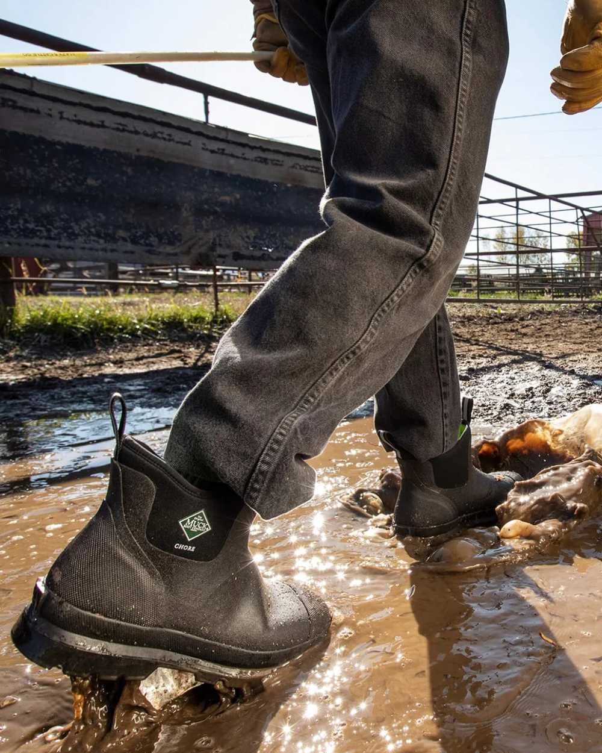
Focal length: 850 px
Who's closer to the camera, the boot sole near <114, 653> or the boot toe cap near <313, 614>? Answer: the boot sole
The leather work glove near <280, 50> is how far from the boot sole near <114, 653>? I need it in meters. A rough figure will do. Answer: 0.97 m
